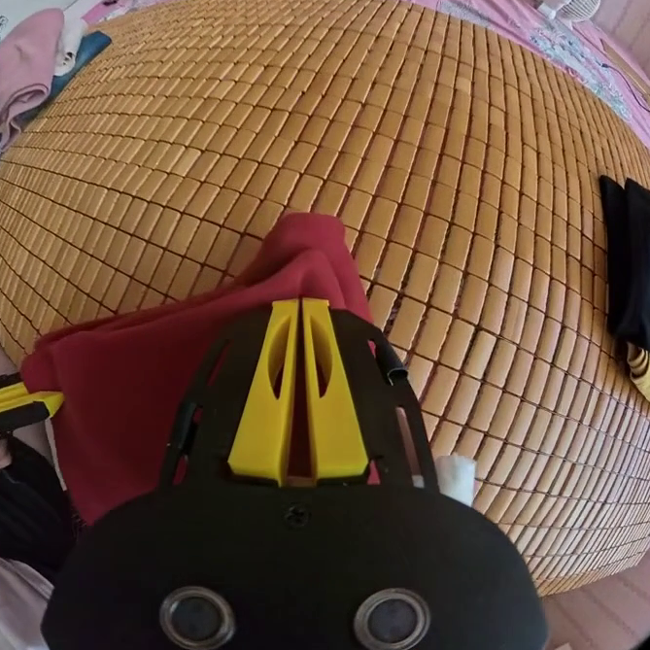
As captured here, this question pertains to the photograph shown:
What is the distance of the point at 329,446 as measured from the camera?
0.065 m

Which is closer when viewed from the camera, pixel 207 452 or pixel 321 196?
pixel 207 452

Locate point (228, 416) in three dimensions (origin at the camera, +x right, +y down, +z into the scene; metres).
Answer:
(-0.026, 0.025, 0.069)

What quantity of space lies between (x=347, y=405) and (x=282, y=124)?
28.8 cm

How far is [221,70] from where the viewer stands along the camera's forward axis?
9.51 inches

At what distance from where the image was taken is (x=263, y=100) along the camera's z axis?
0.783 ft

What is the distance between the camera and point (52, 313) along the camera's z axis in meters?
0.212

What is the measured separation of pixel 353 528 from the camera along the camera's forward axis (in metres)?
0.046

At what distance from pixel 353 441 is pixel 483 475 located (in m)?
0.212

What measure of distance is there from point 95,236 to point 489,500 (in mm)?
474

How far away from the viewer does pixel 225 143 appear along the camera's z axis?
23.4cm

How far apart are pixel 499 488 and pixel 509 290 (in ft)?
0.578

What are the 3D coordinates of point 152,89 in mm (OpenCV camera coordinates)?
(-238, -329, 241)

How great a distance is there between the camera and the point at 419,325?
0.680 ft

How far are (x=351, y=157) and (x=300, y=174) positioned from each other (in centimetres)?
5.1

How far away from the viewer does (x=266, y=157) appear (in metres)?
0.231

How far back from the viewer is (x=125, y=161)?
9.04 inches

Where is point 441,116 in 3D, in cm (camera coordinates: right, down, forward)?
(13.4, -22.1, 22.8)

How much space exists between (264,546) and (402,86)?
0.381 m

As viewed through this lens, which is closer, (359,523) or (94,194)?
(359,523)
